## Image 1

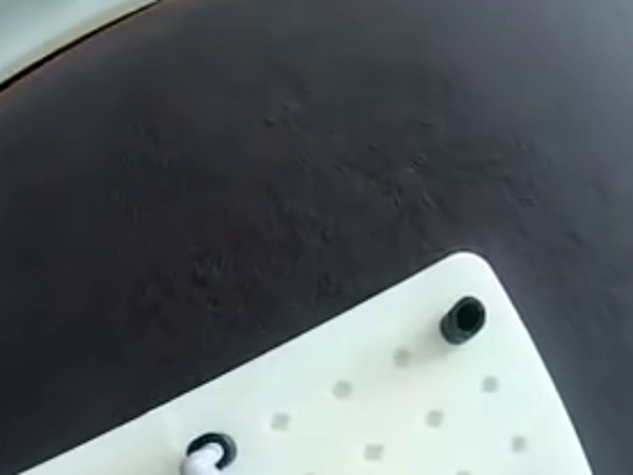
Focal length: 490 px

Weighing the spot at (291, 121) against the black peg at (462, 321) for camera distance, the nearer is the black peg at (462, 321).
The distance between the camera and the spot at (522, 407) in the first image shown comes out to 13.1cm.
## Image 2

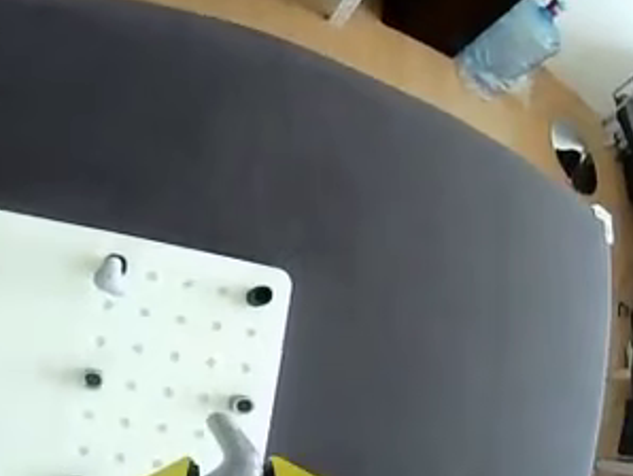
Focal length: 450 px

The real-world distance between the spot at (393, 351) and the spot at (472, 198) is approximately 15.0cm.
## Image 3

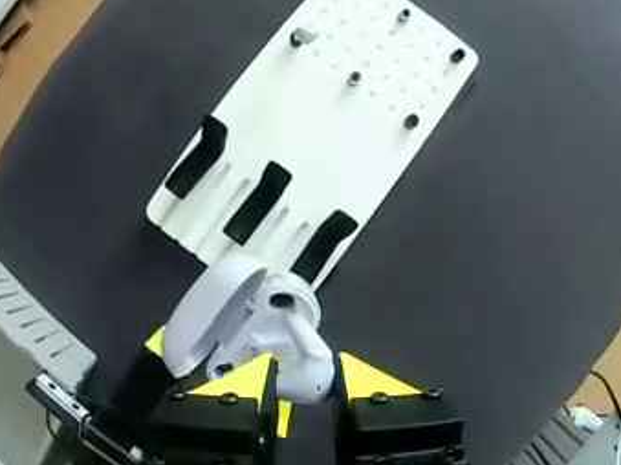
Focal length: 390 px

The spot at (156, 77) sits 31.2cm from the camera.
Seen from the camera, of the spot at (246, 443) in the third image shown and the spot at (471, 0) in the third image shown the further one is the spot at (471, 0) in the third image shown.
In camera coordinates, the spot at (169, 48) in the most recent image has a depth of 31.0cm.
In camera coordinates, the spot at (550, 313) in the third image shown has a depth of 34.1cm.
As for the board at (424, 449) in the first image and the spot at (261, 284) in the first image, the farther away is the spot at (261, 284) in the first image.
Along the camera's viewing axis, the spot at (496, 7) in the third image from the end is 21.1cm out.
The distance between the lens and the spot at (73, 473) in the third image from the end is 12.4cm.
